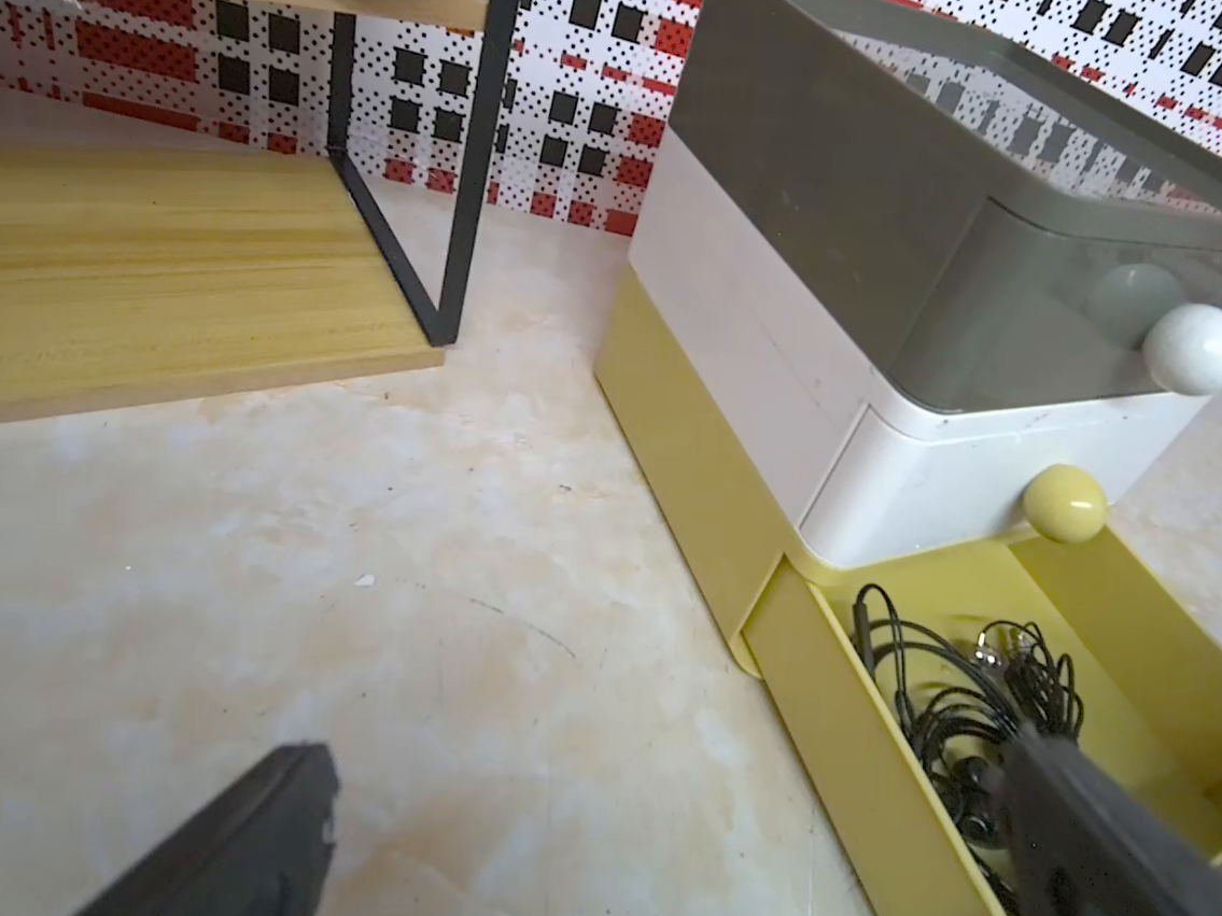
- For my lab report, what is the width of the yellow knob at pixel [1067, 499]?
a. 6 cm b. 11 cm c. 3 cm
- c.
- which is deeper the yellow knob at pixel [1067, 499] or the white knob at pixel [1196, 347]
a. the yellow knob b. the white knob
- a.
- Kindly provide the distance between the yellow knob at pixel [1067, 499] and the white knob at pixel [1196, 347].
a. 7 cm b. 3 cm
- a.
